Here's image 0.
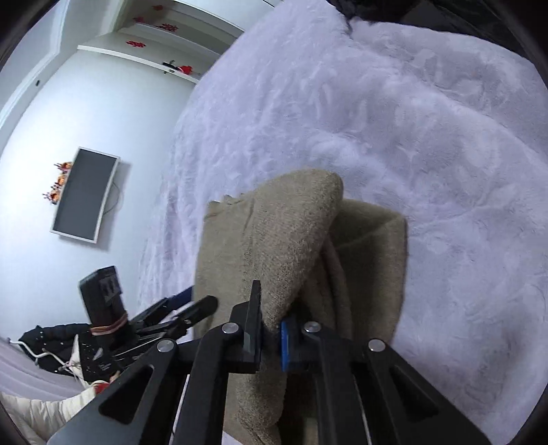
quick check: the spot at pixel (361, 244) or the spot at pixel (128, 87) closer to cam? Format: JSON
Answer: {"value": "spot at pixel (361, 244)"}
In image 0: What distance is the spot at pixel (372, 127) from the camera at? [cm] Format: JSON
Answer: {"value_cm": 17.3}
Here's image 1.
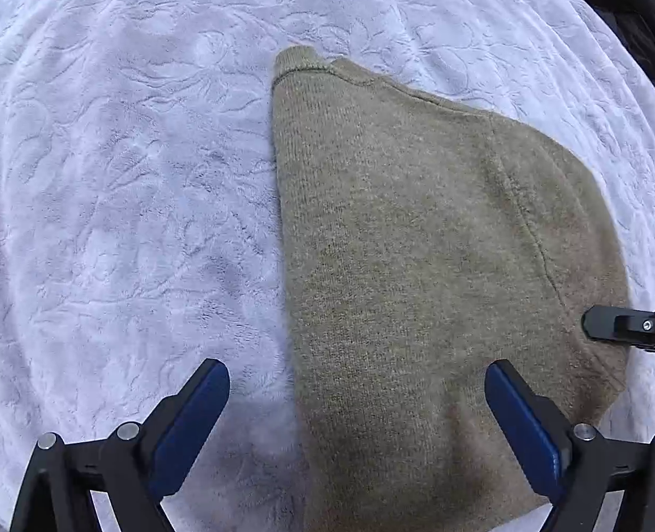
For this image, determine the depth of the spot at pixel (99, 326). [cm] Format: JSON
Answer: {"value_cm": 14.5}
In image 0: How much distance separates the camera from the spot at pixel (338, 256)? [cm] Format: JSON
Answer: {"value_cm": 14.8}
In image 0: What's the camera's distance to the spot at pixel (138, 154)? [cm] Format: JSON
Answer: {"value_cm": 138.2}
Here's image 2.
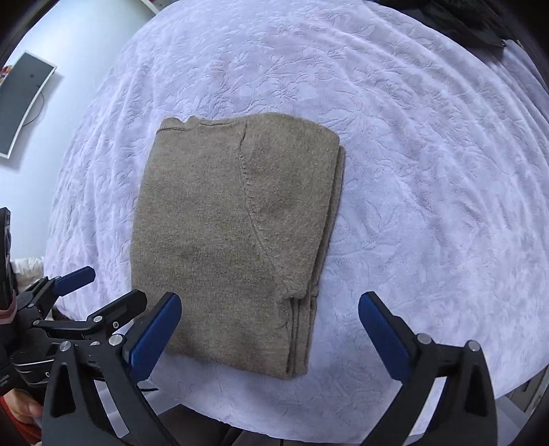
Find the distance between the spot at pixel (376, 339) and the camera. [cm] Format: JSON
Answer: {"value_cm": 8.4}
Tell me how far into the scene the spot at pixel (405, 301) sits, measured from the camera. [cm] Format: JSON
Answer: {"value_cm": 15.5}
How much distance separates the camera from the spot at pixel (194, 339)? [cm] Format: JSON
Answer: {"value_cm": 17.6}
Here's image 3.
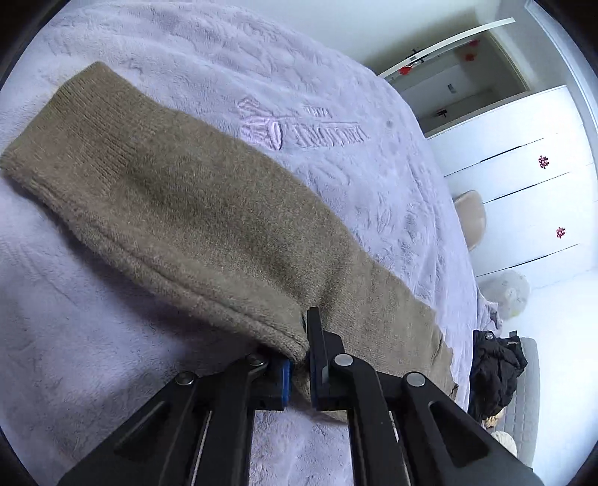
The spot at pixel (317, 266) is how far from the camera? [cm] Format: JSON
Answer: {"value_cm": 13.4}
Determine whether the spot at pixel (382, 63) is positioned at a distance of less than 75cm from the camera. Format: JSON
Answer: {"value": false}
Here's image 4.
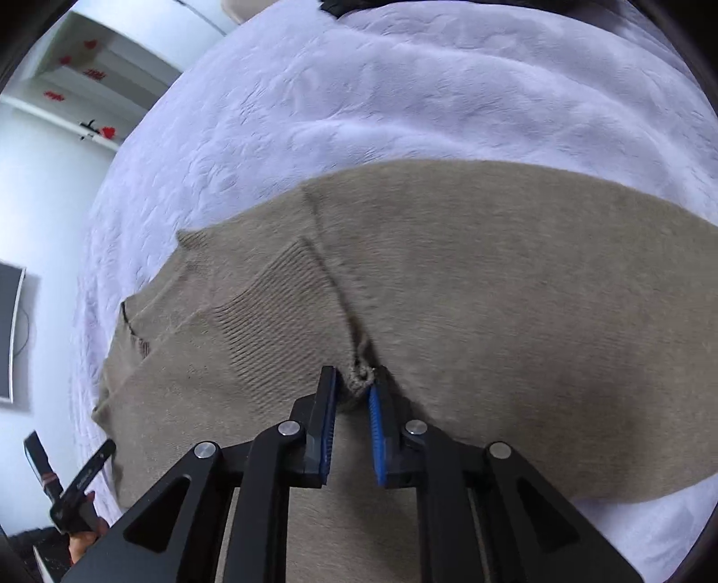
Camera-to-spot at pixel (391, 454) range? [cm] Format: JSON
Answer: {"value_cm": 6.7}
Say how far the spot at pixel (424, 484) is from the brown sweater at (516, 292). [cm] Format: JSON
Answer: {"value_cm": 7.7}
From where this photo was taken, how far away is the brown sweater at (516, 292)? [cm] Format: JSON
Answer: {"value_cm": 9.3}
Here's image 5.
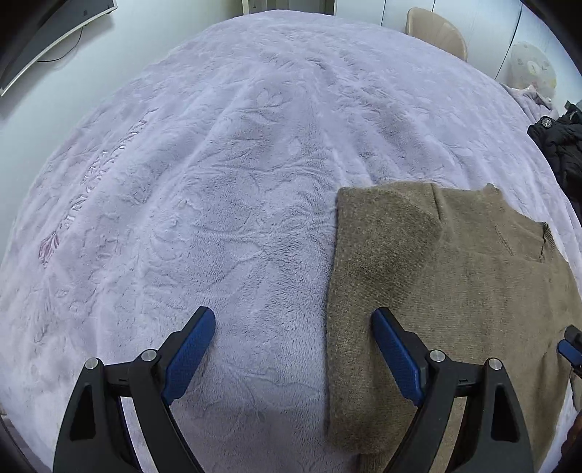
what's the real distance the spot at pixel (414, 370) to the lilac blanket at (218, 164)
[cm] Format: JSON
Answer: {"value_cm": 17.2}
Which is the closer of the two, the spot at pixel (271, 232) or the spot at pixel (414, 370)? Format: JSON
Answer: {"value": "spot at pixel (414, 370)"}
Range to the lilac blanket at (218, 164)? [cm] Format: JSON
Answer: {"value_cm": 15.5}
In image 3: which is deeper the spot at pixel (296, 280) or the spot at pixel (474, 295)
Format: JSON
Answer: {"value": "spot at pixel (474, 295)"}
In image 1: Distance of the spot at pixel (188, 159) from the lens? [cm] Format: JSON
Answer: {"value_cm": 17.1}
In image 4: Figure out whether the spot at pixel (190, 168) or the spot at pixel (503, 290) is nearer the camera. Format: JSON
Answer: {"value": "spot at pixel (503, 290)"}
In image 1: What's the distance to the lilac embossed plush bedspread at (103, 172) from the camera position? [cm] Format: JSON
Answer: {"value_cm": 15.9}
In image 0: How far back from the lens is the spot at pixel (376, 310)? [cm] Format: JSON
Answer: {"value_cm": 12.6}
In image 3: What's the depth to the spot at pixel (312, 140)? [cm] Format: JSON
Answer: {"value_cm": 18.1}
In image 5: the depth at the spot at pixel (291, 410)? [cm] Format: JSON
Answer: {"value_cm": 10.0}
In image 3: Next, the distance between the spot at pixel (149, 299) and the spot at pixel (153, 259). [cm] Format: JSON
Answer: {"value_cm": 2.0}
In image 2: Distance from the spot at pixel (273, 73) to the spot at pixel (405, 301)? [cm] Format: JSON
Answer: {"value_cm": 31.6}
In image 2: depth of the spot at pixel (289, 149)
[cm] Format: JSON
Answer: {"value_cm": 18.4}
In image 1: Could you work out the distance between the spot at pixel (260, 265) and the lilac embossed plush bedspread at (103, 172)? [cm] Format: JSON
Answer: {"value_cm": 11.5}
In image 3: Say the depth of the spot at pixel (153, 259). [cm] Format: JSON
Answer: {"value_cm": 6.7}
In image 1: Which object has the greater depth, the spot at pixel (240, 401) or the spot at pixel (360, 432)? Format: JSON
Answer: {"value": "spot at pixel (240, 401)"}
